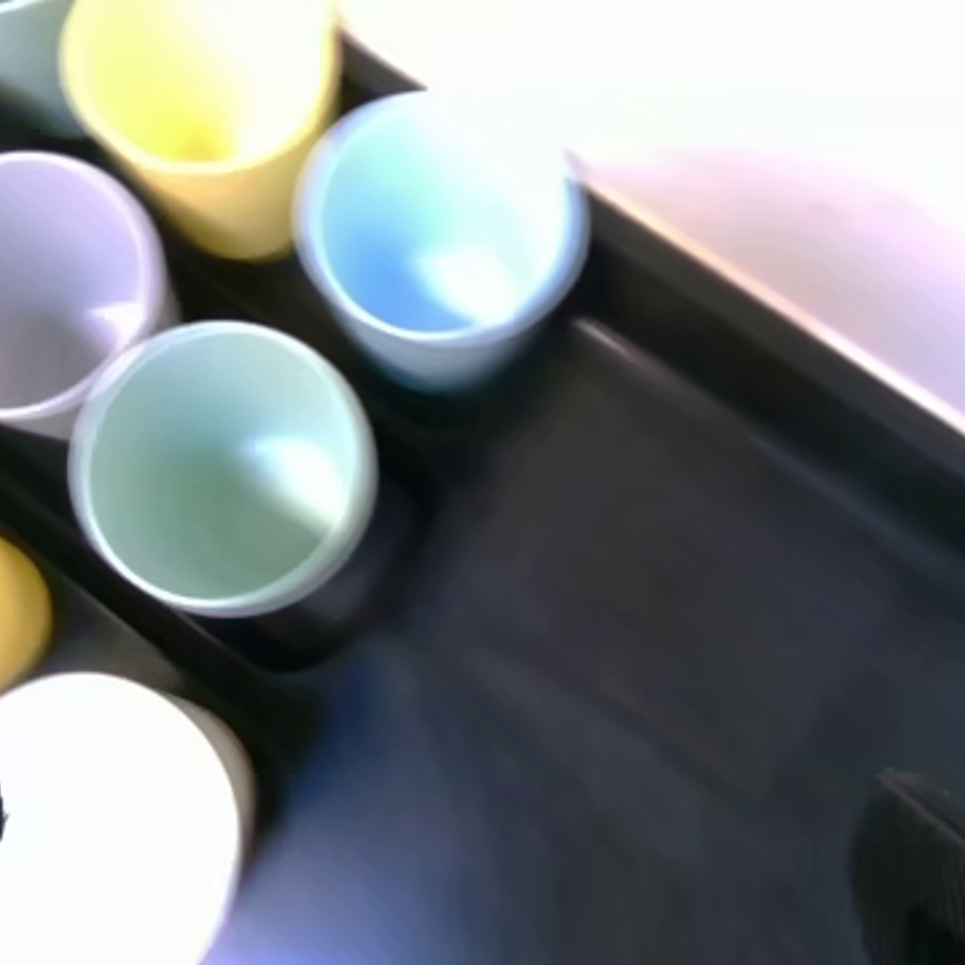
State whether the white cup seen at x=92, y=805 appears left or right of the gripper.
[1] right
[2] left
[2]
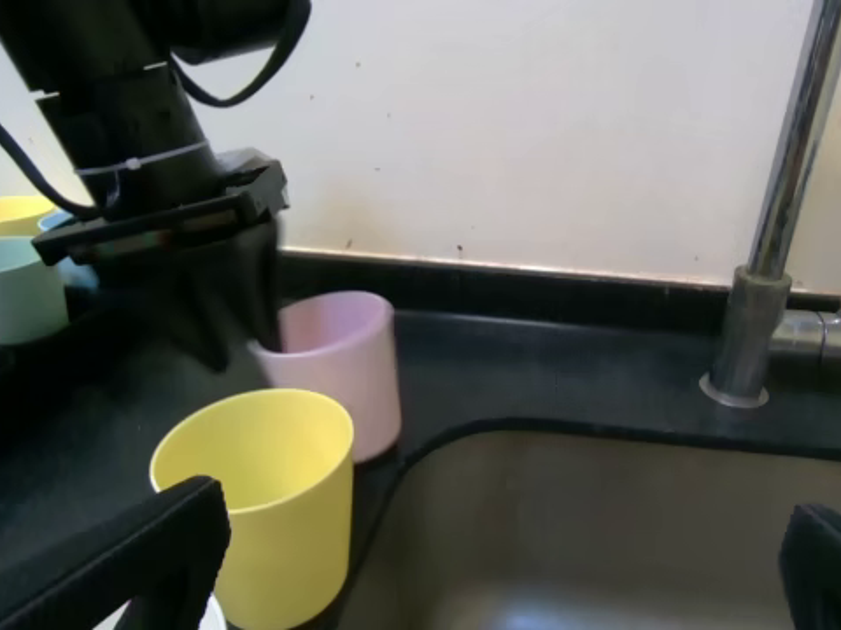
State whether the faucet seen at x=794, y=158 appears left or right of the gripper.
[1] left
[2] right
[2]
